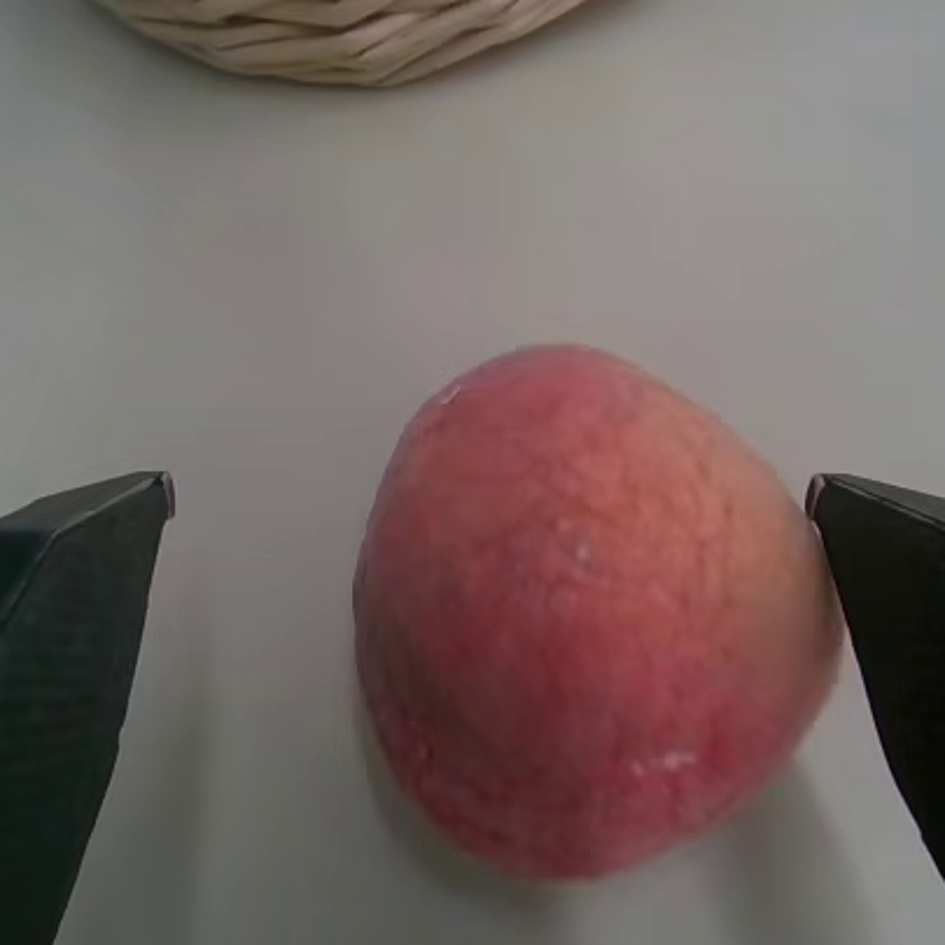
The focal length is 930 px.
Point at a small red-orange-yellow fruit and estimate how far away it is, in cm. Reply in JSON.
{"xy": [598, 614], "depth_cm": 8.0}
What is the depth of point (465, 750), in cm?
8.5
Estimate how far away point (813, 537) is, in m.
0.092
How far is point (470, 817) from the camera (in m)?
0.087
